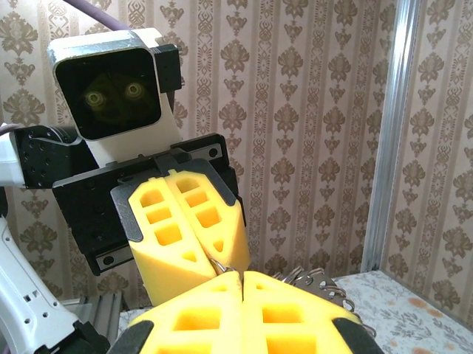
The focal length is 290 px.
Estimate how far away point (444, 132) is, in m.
0.68
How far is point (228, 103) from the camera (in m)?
0.67
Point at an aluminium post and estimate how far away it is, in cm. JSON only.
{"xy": [384, 141], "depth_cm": 81.5}
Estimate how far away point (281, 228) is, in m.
0.79
